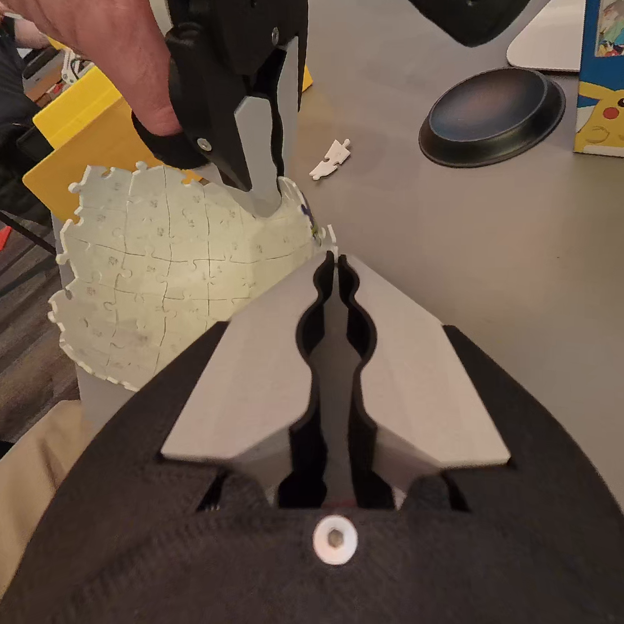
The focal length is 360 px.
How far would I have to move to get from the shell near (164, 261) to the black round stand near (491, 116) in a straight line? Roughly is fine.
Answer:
226 mm
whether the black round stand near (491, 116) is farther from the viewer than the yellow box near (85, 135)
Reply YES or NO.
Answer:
NO
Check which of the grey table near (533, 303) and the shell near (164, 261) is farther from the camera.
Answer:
The shell sits farther back.
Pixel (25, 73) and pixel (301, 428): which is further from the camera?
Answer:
It would be pixel (25, 73).
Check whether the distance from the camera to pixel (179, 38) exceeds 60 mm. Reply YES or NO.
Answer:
YES
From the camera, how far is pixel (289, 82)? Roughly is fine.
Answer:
Roughly 167 mm.
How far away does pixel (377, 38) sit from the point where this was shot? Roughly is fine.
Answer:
I'd say 361 mm.
